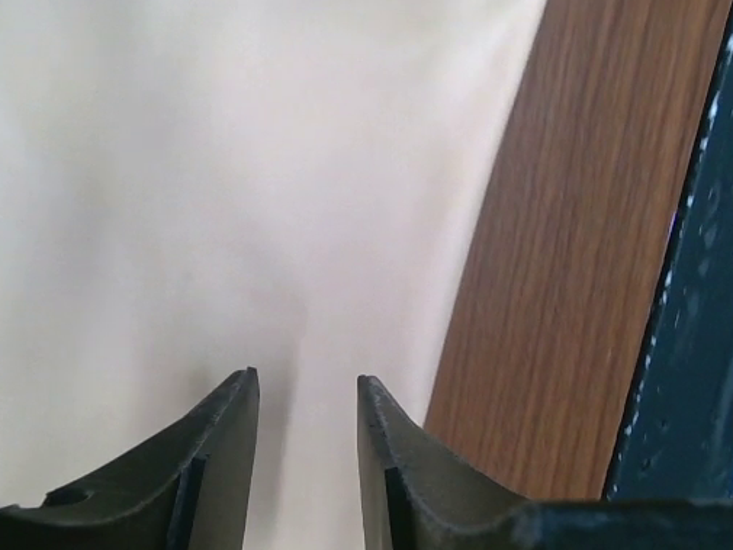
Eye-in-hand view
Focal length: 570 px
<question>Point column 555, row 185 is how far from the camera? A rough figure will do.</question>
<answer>About 8 inches.</answer>
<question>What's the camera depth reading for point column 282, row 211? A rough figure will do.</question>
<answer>About 7 inches.</answer>
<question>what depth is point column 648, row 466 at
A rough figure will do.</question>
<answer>About 10 inches.</answer>
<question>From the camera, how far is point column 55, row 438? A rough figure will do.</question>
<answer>About 7 inches.</answer>
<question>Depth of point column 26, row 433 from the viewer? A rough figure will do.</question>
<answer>About 7 inches.</answer>
